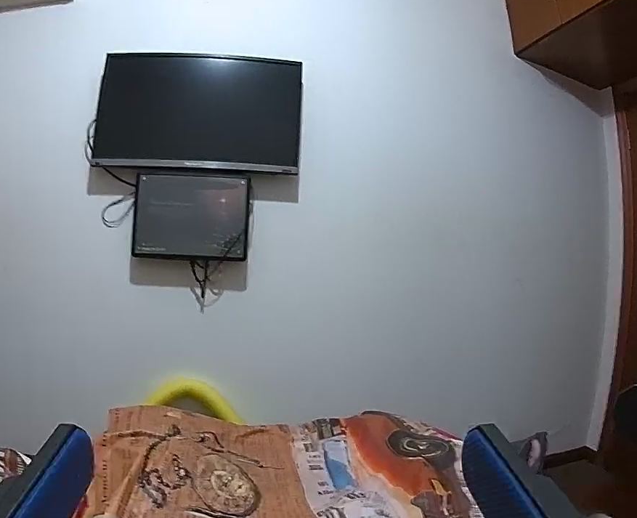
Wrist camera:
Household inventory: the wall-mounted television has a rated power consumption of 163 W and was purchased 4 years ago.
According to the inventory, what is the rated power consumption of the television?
163 W
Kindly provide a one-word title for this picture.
Bedroom
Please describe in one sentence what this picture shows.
A room with a pale wall bearing a mounted screen and a dark panel below it, with patterned fabric, a curved yellow object and two blue-and-dark gripper fingers in the foreground.
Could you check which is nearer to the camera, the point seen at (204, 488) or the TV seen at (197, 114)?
the point seen at (204, 488)
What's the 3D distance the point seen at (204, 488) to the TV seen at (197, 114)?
approx. 4.0 ft
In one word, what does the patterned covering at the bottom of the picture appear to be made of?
Fabric
